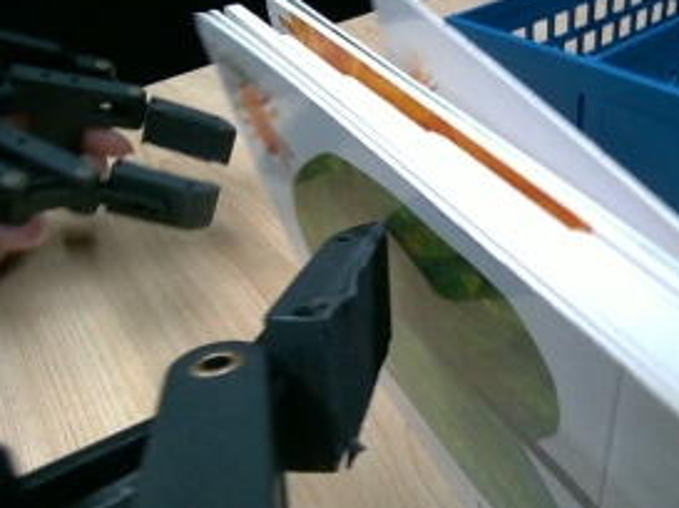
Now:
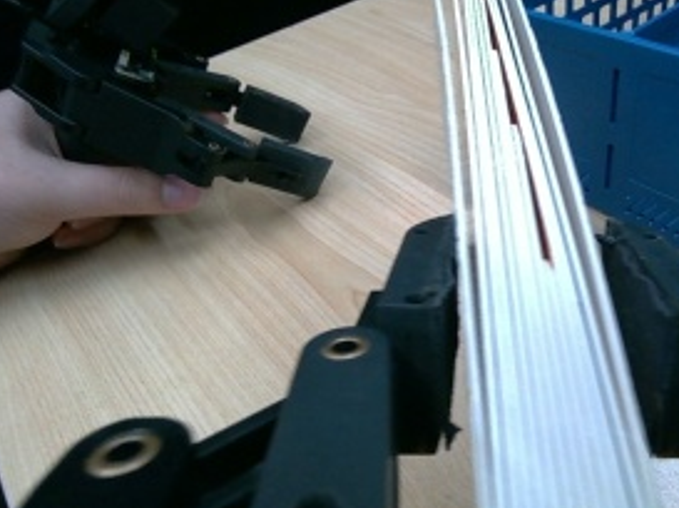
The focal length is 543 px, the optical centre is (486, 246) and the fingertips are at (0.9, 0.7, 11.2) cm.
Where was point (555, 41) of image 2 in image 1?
[523, 63]
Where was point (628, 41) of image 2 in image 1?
[592, 65]
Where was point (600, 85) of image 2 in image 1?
[567, 109]
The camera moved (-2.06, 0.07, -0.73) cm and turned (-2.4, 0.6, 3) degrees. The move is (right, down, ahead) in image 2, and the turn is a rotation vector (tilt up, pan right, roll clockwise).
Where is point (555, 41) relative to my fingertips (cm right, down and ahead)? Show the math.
Same point in image 1: (523, 63)
Lens distortion: small
With the camera's turn undone = (523, 63) rotated by (2.4, -0.6, -3) degrees = (507, 36)
Disparity in x = 507 - 555 = -48 px
Pixels from centre = 507 - 486 = 21 px
Depth = (focal length × move right - pixels from centre × move ahead) / disparity = (543 × (-2.06) - 21 × (-0.73)) / (-48) = (-1118.58 - (-15.33)) / (-48) = -1103.25 / (-48) = 23.0 cm
Right of the camera = (x - centre x) × depth / focal length = (555 - 486) × 23.0 / 543 = 2.9 cm
Down from the camera = (y - centre y) × depth / focal length = (41 - 246) × 23.0 / 543 = -8.7 cm
Offset = (right, down, depth) - fingertips = (2.9, -8.7, 23.0) - (0.9, 0.7, 11.2) = (2.0, -9.4, 11.8) cm
Between the fingers? no
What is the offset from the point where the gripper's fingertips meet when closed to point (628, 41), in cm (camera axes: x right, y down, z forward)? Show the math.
Same point in image 1: (592, 65)
Lens distortion: small
With the camera's turn undone = (592, 65) rotated by (2.4, -0.6, -3) degrees = (577, 34)
Disparity in x = 577 - 628 = -51 px
Pixels from centre = 577 - 486 = 91 px
Depth = (focal length × move right - pixels from centre × move ahead) / disparity = (543 × (-2.06) - 91 × (-0.73)) / (-51) = (-1118.58 - (-66.43)) / (-51) = -1052.15 / (-51) = 20.6 cm
Right of the camera = (x - centre x) × depth / focal length = (628 - 486) × 20.6 / 543 = 5.4 cm
Down from the camera = (y - centre y) × depth / focal length = (41 - 246) × 20.6 / 543 = -7.8 cm
Offset = (right, down, depth) - fingertips = (5.4, -7.8, 20.6) - (0.9, 0.7, 11.2) = (4.5, -8.5, 9.4) cm
Between the fingers? no
